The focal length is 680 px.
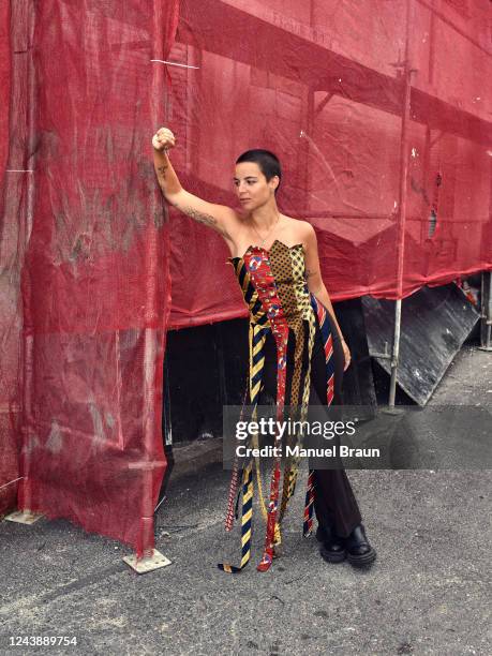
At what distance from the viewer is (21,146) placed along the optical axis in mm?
3328

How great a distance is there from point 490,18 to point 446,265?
2.47 m

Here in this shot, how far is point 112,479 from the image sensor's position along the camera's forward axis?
3.18m

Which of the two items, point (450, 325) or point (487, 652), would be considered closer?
point (487, 652)

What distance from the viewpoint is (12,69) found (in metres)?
3.26

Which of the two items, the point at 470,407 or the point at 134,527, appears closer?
the point at 134,527

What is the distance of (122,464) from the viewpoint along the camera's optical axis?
3135mm

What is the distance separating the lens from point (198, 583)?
114 inches

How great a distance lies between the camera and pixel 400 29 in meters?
5.04

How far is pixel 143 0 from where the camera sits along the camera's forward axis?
9.43 feet

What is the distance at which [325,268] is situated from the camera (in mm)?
4531

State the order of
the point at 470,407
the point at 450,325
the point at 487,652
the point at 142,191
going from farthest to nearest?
the point at 450,325, the point at 470,407, the point at 142,191, the point at 487,652

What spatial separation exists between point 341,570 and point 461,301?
5.44m

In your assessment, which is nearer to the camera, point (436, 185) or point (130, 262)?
point (130, 262)

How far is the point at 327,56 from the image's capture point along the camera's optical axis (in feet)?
13.9

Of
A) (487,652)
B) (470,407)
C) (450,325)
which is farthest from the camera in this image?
(450,325)

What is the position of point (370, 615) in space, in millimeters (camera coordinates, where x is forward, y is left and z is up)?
(2686, -489, -1131)

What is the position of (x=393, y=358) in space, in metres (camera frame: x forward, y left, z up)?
(5.48, -1.19, -0.24)

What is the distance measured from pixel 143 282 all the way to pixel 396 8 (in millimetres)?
3271

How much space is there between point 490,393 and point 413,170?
214 centimetres

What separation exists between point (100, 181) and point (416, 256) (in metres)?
3.32

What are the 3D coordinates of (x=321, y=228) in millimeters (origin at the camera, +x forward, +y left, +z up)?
(4406, -484, 639)

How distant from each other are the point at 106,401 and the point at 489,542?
197 centimetres
